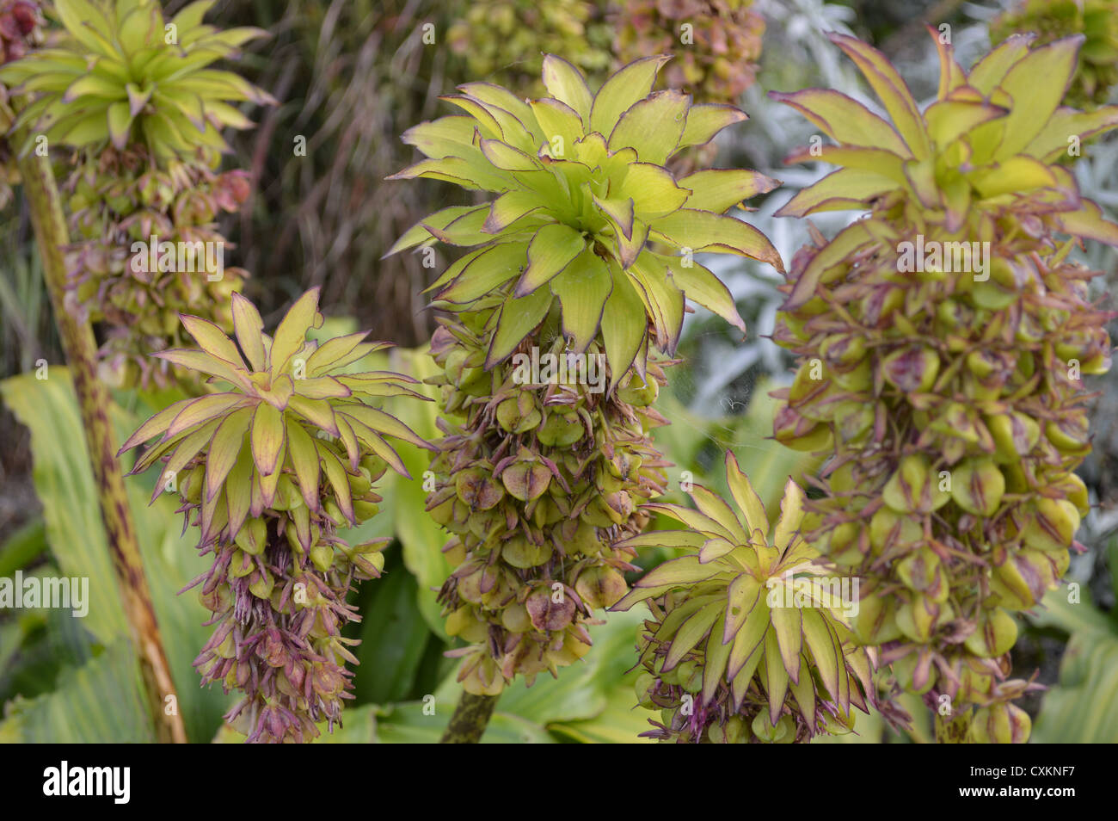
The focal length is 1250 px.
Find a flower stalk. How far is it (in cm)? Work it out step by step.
Location: (103, 447)
Edges: (32, 152), (170, 738)
Size in the image = sqrt((170 - 32)^2 + (738 - 152)^2) = 602 px
True size: about 24.8 cm
Depth = focal length * true size / size in the image = 1250 * 24.8 / 602 = 51.5 cm
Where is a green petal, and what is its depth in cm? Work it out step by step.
Location: (582, 298)
Edges: (577, 353), (588, 249)
Size in the image = sqrt((588 - 577)^2 + (353 - 249)^2) = 105 px
True size: about 2.9 cm
Depth = focal length * true size / size in the image = 1250 * 2.9 / 105 = 34.5 cm
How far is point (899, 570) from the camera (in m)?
0.298
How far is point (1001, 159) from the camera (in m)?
0.300
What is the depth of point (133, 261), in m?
0.482
